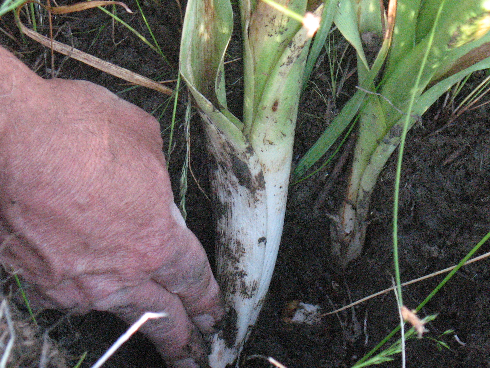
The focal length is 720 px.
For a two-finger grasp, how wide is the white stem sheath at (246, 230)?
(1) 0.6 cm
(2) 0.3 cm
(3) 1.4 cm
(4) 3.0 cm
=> (4)
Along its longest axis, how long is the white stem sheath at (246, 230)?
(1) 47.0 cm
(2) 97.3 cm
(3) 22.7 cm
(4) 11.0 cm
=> (4)
